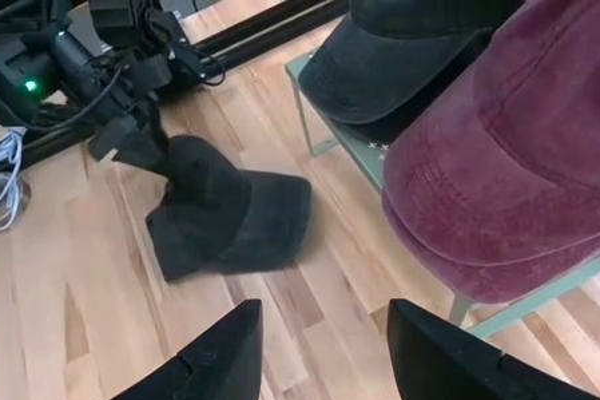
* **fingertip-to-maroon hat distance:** 192 mm
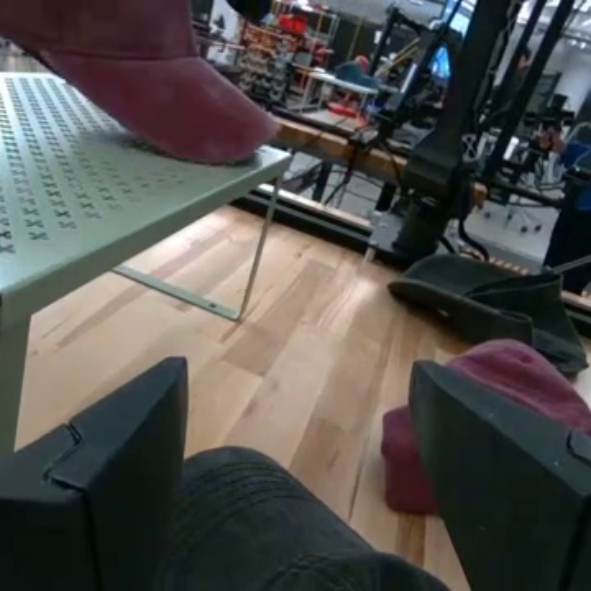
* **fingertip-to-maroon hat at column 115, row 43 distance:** 269 mm
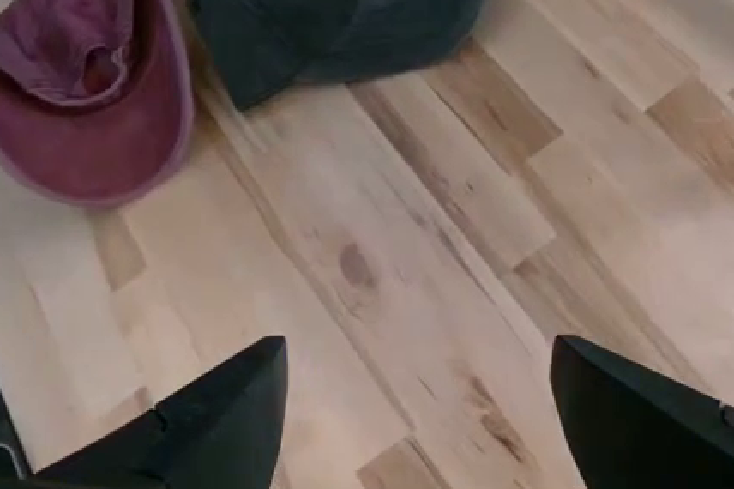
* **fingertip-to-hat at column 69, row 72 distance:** 432 mm
